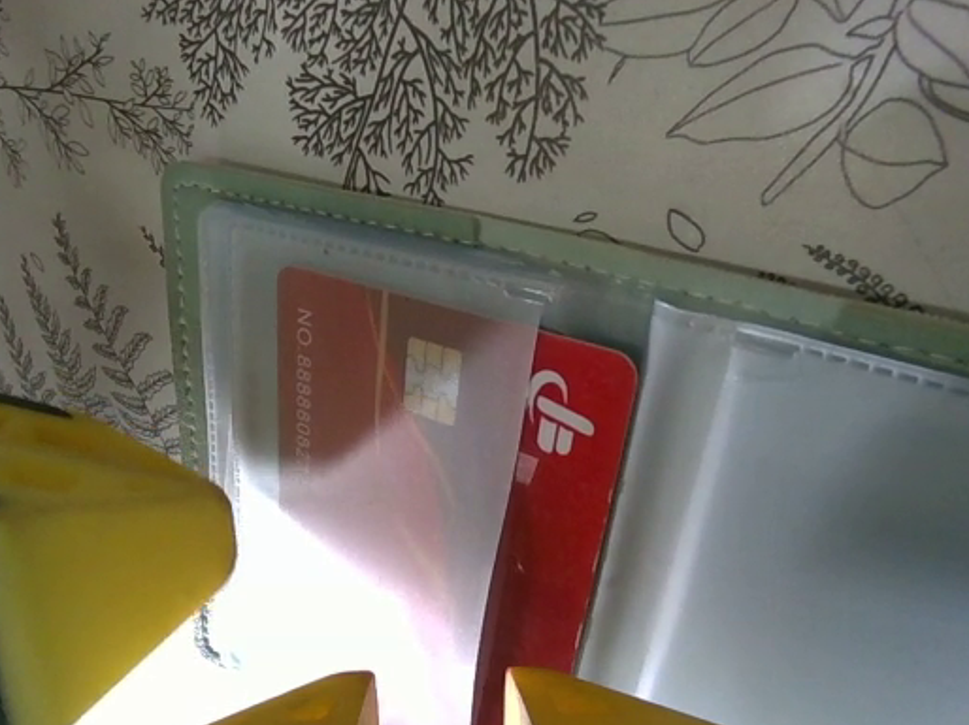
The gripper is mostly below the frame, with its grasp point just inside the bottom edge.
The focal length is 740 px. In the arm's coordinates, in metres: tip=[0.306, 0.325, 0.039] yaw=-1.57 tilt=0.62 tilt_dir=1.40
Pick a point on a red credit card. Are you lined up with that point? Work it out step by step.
Red credit card: pixel (551, 539)
Going straight down, the gripper lands at: (524, 621)
Offset right in the picture: about 0.004 m
Offset up in the picture: about 0.015 m
Picture right, in the arm's axes = (cos(yaw), sin(yaw)) = (cos(-1.57), sin(-1.57)) = (0.001, -1.000)
Picture up, in the arm's axes = (-sin(yaw), cos(yaw)) = (1.000, 0.001)
Move = offset right * picture right + offset up * picture up = 0.004 * (0.001, -1.000) + 0.015 * (1.000, 0.001) = (0.015, -0.004) m
Goal = tip + move = (0.306, 0.325) + (0.015, -0.004) = (0.321, 0.321) m
Length of the move = sqrt(0.015^2 + (-0.004)^2) = 0.016 m
Lined up (within 0.02 m)? 0.016 < 0.02, so yes
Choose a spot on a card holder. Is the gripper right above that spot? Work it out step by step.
Card holder: pixel (393, 219)
Going straight down, the gripper lands at: (524, 621)
Offset right in the picture: about -0.024 m
Offset up in the picture: about 0.057 m
Picture right, in the arm's axes = (cos(yaw), sin(yaw)) = (cos(-1.57), sin(-1.57)) = (0.001, -1.000)
Picture up, in the arm's axes = (-sin(yaw), cos(yaw)) = (1.000, 0.001)
Move = offset right * picture right + offset up * picture up = -0.024 * (0.001, -1.000) + 0.057 * (1.000, 0.001) = (0.057, 0.024) m
Goal = tip + move = (0.306, 0.325) + (0.057, 0.024) = (0.363, 0.349) m
Length of the move = sqrt(0.057^2 + 0.024^2) = 0.062 m
Lined up (within 0.02 m)? 0.062 >= 0.02, so no
